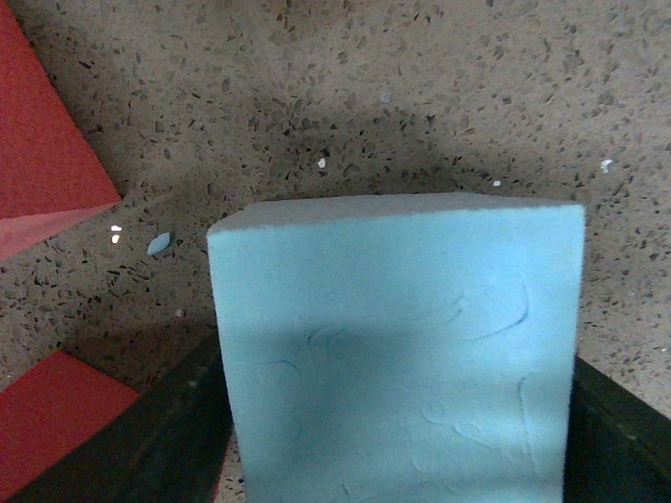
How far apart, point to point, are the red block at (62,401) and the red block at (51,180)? The distance is about 55 millimetres.
